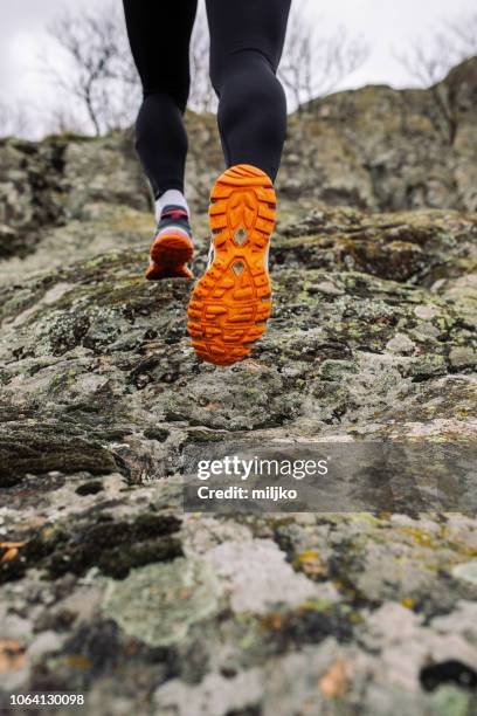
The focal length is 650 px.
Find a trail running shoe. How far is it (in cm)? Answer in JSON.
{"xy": [234, 267], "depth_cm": 88.5}
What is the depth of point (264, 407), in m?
1.039
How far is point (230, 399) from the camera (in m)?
1.052
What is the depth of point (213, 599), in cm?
58.3
